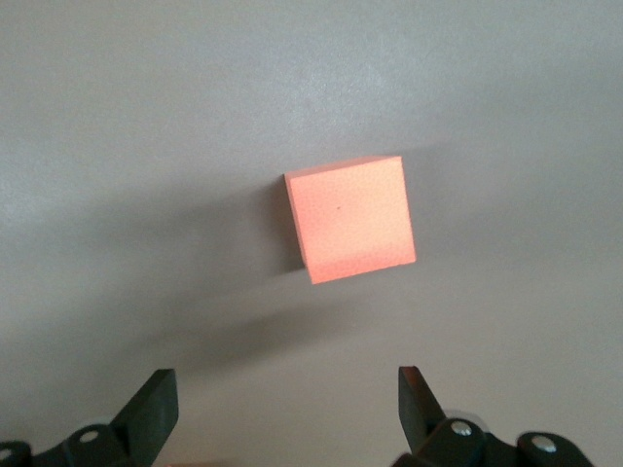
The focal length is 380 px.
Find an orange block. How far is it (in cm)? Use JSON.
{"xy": [348, 204], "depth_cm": 20.3}
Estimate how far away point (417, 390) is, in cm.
12.6
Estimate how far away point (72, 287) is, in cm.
25.0
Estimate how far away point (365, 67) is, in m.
0.24
